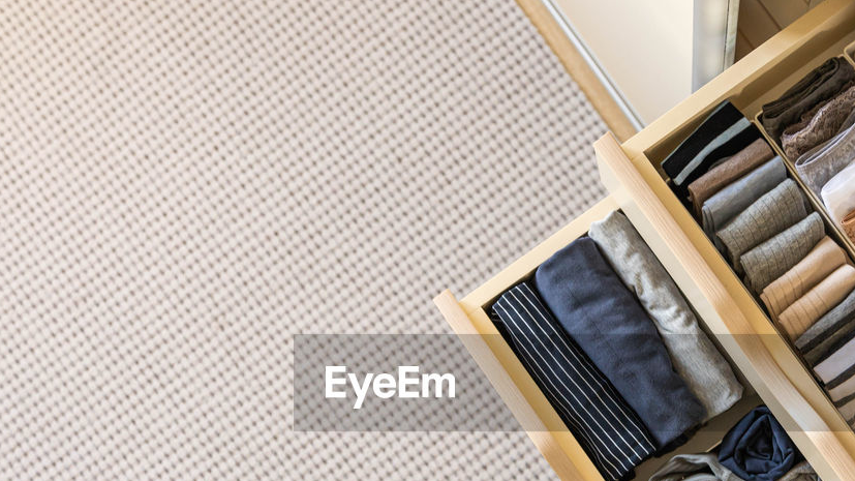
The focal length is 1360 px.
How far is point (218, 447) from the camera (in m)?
2.263
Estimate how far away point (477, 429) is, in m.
2.246
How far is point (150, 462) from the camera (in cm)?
226.8
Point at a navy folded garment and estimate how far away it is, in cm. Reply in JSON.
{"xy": [618, 337], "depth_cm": 165.8}
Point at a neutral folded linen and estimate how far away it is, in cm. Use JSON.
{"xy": [668, 313], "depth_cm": 165.6}
